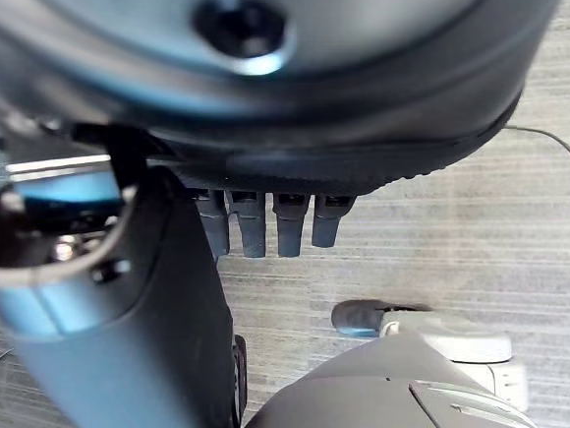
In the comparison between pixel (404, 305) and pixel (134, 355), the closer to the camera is pixel (134, 355).
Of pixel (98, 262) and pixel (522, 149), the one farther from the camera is pixel (522, 149).
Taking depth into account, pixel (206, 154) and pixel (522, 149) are 64 cm apart.
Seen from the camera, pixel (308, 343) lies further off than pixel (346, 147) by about 48 cm.
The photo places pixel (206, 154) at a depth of 6 cm.
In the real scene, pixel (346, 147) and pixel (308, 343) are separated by 55 cm, point to point.
